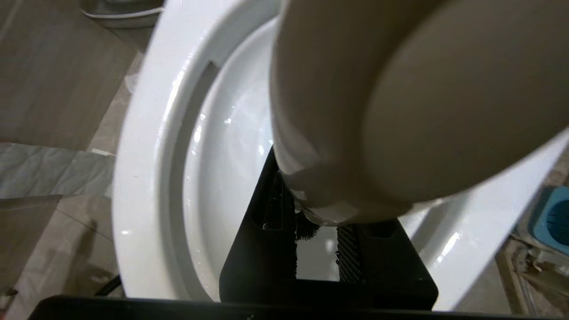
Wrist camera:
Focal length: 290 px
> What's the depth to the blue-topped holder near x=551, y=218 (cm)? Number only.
48.1
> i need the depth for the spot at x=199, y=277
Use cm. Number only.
31.4
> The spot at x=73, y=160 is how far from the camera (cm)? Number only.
52.3
